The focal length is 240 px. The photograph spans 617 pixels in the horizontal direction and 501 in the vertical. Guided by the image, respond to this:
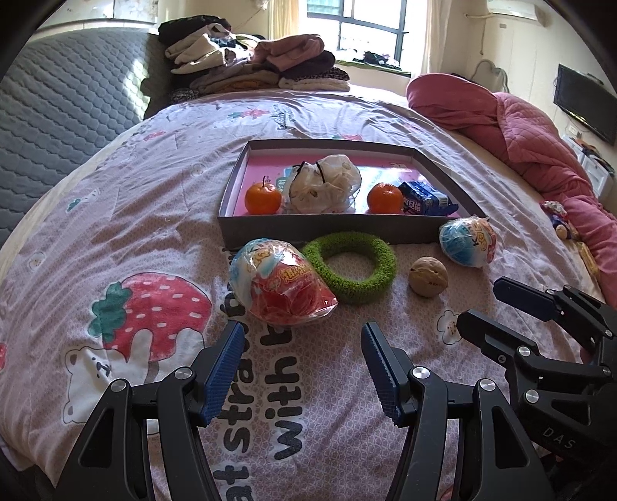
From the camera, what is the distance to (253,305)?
0.445ft

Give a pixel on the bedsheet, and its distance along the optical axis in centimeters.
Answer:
(115, 200), 27.0 centimeters

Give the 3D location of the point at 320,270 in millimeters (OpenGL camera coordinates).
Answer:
(11, -4, -170)

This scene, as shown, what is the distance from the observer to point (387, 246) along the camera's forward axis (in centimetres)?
19.0

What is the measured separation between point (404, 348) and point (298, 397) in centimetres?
8.3

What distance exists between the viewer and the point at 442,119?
0.669m

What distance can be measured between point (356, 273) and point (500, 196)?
0.385 metres

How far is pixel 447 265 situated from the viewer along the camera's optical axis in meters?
0.207

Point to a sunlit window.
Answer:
[369,27]

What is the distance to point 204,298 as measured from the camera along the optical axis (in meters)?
0.170

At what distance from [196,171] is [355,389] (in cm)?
34.9

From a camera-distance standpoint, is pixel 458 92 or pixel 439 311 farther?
pixel 458 92

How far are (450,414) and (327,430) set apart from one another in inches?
3.23

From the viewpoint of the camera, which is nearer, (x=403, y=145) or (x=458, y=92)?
(x=403, y=145)

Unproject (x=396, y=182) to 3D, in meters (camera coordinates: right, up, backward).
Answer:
(0.137, 0.123, -0.323)

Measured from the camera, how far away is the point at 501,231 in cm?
26.2

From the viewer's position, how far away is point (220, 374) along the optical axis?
80 mm

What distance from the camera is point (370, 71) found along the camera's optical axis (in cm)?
205.0

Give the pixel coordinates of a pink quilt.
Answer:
(520,128)

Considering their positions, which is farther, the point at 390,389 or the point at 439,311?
the point at 439,311
